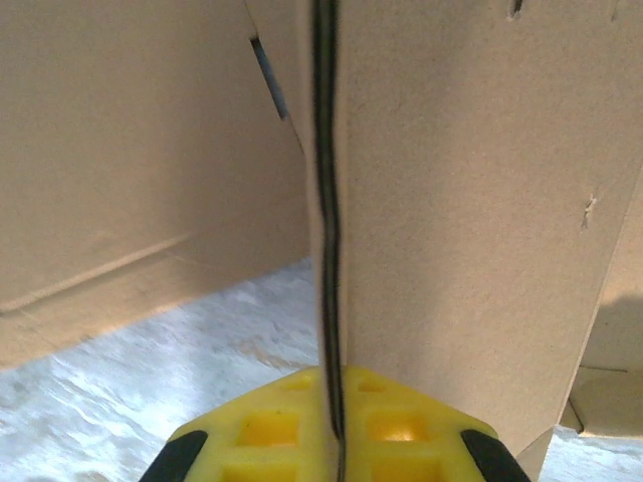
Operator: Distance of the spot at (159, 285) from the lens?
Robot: The photo places the spot at (159, 285) at a depth of 30.4cm.
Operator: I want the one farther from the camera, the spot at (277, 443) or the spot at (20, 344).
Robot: Of the spot at (277, 443) and the spot at (20, 344), the one sitting further away is the spot at (20, 344).
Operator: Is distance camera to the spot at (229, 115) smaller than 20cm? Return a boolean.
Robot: False
